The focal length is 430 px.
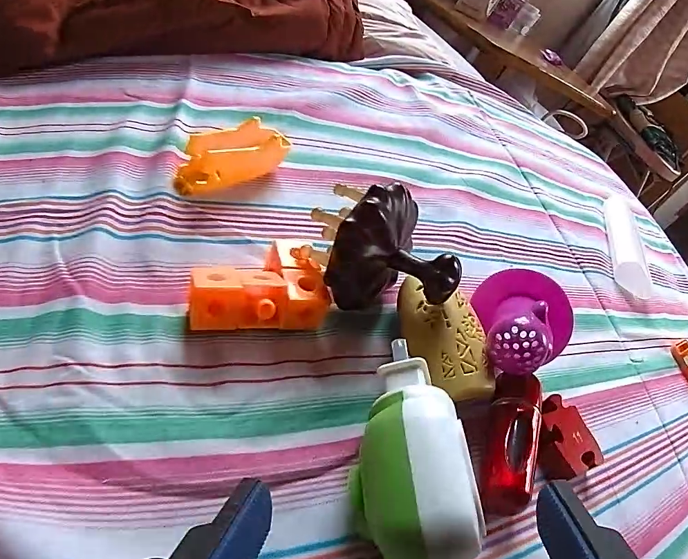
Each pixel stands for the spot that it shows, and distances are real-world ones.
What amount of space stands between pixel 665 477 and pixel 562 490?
206mm

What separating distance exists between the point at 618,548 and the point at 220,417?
0.134 metres

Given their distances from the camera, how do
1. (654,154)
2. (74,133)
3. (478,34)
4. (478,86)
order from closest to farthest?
(74,133) < (478,86) < (478,34) < (654,154)

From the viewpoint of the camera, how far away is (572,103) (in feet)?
3.027

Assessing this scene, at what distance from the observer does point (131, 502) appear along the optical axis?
0.114 meters

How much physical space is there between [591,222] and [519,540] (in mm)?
354

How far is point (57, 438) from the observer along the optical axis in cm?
11.9

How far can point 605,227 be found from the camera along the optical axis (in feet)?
1.310

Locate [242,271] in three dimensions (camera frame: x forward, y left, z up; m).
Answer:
(0.173, 0.042, 0.004)

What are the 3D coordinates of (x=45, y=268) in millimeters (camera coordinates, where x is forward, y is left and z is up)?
(160, 136, 13)

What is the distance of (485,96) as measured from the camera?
489 mm

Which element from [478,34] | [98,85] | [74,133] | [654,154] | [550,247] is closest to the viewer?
[74,133]

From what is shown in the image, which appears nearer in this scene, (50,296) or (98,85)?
(50,296)

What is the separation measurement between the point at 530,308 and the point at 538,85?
3.092ft

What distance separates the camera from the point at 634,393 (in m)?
0.241

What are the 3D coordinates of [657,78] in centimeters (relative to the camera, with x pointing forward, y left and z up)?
(113.8, -109.1, 83.4)

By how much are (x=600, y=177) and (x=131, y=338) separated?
0.590 metres

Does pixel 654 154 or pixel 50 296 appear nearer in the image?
pixel 50 296

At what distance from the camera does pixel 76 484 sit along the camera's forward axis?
0.364 ft

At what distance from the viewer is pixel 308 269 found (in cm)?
18.5

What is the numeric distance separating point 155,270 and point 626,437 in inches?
11.14

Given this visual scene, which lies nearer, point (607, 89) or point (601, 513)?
point (601, 513)

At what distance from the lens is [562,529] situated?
0.251 ft
